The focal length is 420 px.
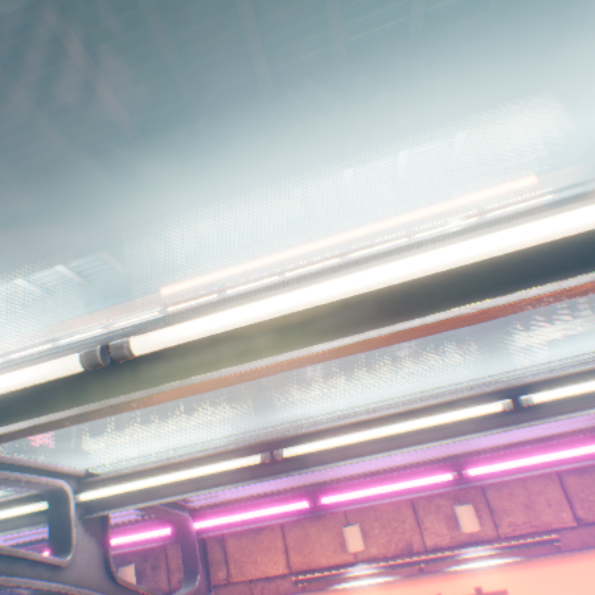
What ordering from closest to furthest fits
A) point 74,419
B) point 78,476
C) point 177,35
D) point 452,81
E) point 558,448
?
1. point 74,419
2. point 78,476
3. point 558,448
4. point 177,35
5. point 452,81

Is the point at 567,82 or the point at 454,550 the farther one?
the point at 567,82

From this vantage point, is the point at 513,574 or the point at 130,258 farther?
the point at 130,258

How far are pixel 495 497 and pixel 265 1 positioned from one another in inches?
412

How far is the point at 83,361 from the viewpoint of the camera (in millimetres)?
1636

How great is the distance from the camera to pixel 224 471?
4.39m

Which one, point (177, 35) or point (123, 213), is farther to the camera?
point (123, 213)

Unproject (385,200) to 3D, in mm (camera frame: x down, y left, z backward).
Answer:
(-3271, -2934, -15370)

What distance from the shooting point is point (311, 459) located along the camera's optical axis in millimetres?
4309

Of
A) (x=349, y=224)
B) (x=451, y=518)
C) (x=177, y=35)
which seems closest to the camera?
(x=451, y=518)

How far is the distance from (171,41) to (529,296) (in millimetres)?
9774

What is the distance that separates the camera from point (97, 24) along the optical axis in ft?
28.7

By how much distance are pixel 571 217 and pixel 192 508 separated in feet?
23.9

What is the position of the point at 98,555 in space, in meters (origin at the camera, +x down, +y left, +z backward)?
(2.96, 2.28, -4.39)

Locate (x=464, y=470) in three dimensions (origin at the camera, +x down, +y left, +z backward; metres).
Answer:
(2.71, -2.57, -6.68)

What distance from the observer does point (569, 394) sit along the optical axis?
157 inches

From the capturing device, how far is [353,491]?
6858mm

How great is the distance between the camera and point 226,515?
6.98 metres

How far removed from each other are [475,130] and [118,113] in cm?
1071

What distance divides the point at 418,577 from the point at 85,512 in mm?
5495

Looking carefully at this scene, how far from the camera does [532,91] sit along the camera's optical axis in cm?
1126

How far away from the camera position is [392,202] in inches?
602

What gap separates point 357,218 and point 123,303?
30.0ft
